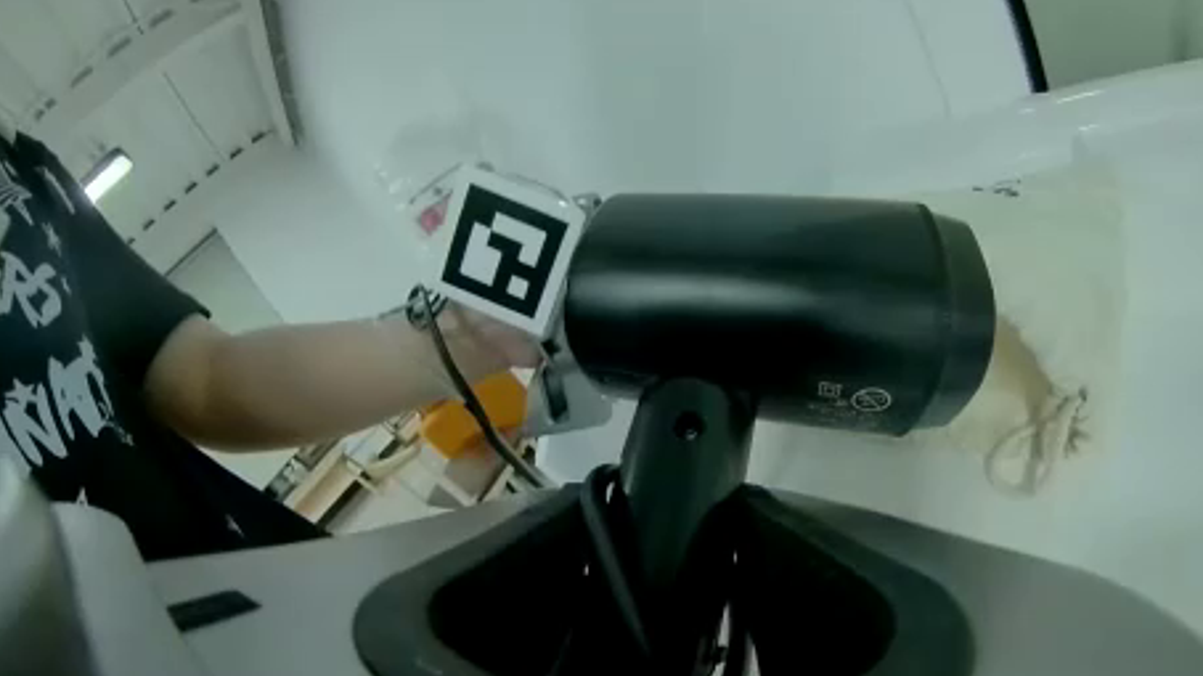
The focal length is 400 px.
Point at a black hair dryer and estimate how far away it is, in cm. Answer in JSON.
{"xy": [775, 308], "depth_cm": 10.3}
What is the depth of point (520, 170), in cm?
101.2
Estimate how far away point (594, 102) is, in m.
0.70
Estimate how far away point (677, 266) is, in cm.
10.8
